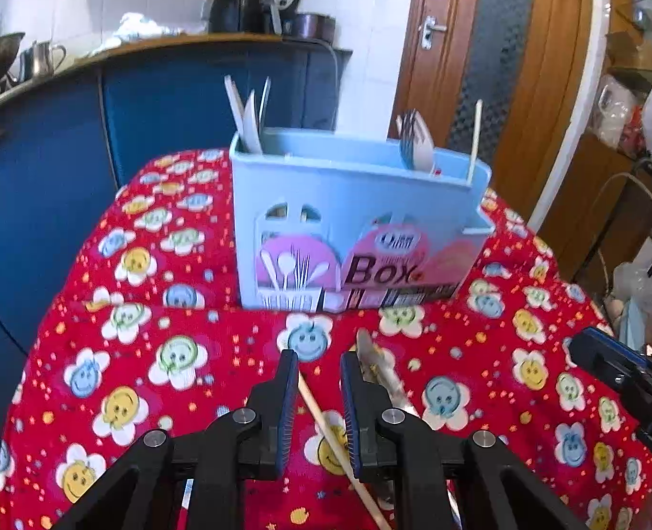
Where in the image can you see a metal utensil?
(380, 371)

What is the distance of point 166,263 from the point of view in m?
0.232

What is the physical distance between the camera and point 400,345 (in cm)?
19.5

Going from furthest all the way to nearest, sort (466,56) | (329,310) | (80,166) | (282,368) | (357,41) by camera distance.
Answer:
(357,41), (466,56), (80,166), (329,310), (282,368)

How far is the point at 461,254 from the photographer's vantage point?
8.11 inches

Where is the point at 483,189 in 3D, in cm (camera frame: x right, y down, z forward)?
(13.0, -6.4, 21.5)

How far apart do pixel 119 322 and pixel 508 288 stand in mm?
353

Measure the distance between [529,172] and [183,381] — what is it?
1602mm

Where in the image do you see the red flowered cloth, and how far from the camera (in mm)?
[136, 339], 170 mm

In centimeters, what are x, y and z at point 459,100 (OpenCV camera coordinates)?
(62.9, -78.7, 114.4)

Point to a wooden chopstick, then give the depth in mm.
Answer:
(341, 453), 134 mm

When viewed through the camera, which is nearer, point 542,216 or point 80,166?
point 80,166

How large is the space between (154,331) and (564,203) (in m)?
1.520

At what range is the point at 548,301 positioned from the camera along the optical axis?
0.242 m

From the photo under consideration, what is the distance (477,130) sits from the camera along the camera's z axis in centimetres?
20.8

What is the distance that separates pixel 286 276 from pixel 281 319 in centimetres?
3.4

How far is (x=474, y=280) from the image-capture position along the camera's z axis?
28.3cm

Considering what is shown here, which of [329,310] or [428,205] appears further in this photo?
[329,310]

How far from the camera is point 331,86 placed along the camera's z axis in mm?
1237

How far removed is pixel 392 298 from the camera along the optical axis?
0.219 metres
